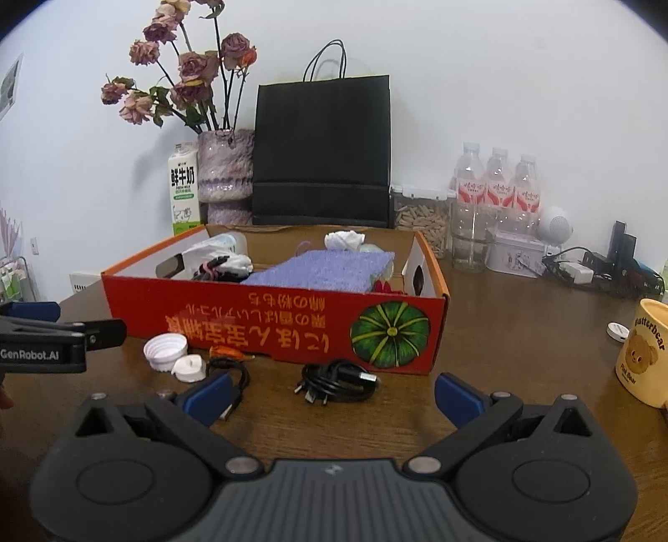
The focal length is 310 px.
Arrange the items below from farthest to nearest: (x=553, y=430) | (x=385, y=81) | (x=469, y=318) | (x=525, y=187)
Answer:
(x=525, y=187)
(x=385, y=81)
(x=469, y=318)
(x=553, y=430)

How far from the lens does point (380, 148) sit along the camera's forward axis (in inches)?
18.40

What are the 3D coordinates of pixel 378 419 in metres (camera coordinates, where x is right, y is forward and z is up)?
(0.030, 0.200, -0.081)

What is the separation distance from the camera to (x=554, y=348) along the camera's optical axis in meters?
0.272

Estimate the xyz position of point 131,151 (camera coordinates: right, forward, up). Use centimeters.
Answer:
(-59.4, 68.5, 43.8)

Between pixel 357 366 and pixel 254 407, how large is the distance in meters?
0.082

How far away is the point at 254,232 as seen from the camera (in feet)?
1.467

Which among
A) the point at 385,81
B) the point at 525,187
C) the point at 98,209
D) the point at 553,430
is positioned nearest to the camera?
the point at 553,430

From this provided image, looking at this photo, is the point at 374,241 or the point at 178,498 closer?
the point at 178,498

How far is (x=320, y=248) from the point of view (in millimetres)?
441

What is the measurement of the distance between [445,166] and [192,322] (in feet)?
1.801

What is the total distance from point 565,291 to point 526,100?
40.1cm

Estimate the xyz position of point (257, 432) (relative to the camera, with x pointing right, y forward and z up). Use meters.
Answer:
(-0.050, 0.185, -0.085)

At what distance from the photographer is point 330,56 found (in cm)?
50.6

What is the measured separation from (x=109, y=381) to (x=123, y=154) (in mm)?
825

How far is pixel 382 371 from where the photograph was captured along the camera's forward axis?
0.244 meters

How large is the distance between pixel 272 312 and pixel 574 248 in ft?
2.100

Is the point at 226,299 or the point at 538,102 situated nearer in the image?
the point at 226,299

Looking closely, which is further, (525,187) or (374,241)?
(525,187)

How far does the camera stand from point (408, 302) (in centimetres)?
21.3

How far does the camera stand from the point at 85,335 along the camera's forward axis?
13.3 centimetres

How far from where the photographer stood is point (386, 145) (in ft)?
1.516

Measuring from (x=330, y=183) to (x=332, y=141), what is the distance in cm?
7.5
